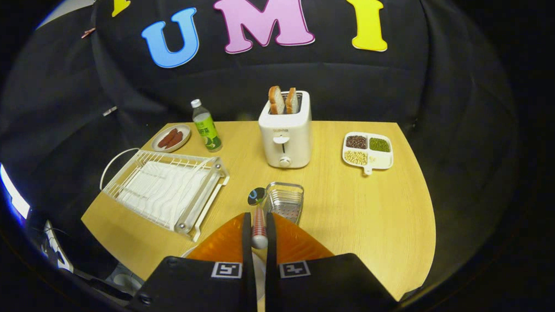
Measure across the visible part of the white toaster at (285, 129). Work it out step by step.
Actual size ~ 11.8 cm
Opposite edges: (261, 131), (310, 128)
Size in pixels = sqrt((310 - 261)**2 + (131 - 128)**2) = 49 px
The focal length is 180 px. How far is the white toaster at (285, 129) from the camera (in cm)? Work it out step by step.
Distance = focal length * actual size / size in pixels = 180 * 11.8 / 49 = 43.3 cm
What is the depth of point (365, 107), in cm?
69.4
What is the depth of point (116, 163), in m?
0.918
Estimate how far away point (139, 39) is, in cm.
60.2
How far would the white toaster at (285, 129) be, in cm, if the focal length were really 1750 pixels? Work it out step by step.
Distance = focal length * actual size / size in pixels = 1750 * 11.8 / 49 = 421.4 cm
